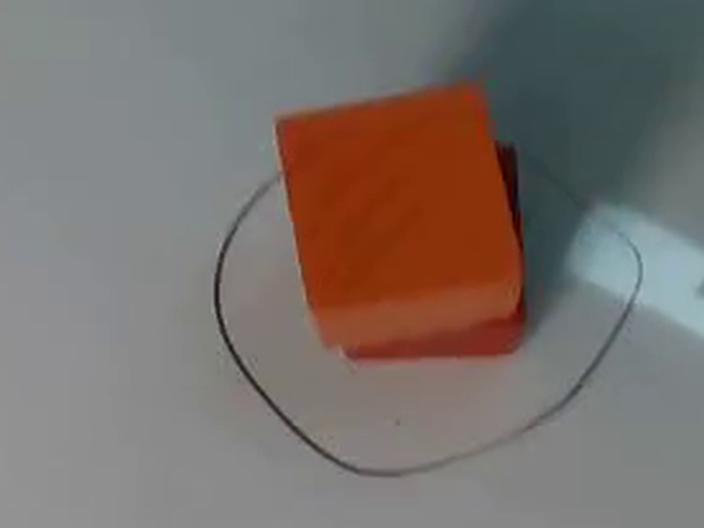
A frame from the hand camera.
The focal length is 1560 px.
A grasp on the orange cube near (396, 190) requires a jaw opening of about 0.049 metres.
